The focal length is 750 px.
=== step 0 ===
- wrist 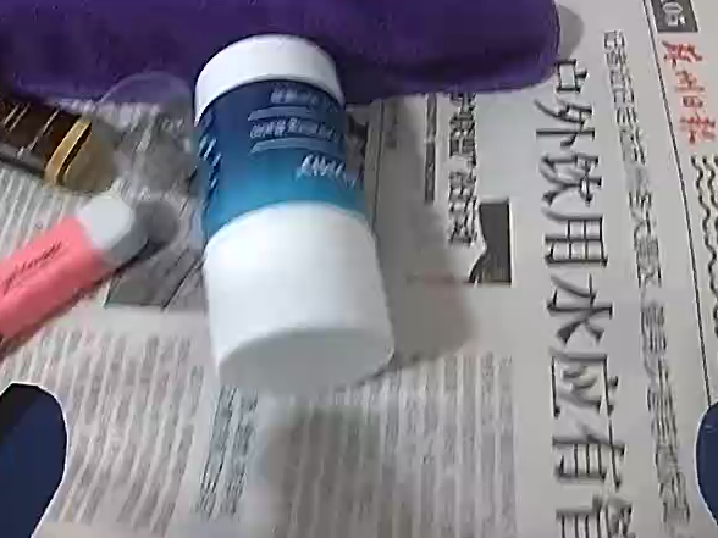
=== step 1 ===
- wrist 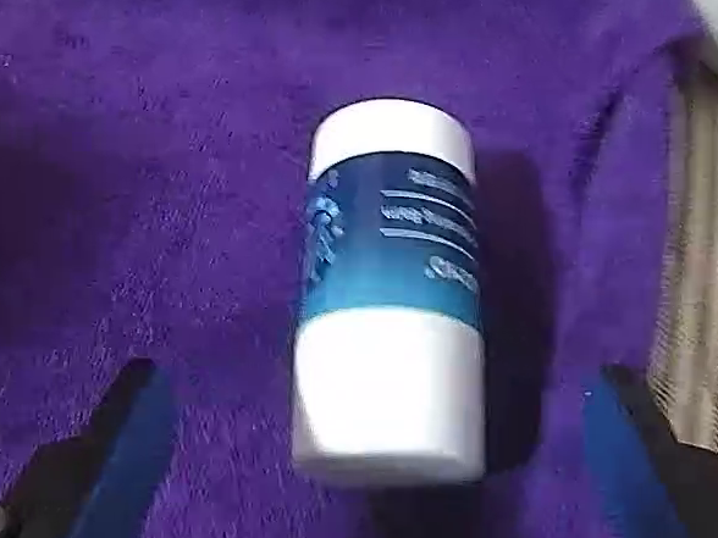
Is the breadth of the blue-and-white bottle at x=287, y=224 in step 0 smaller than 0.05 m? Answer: Yes
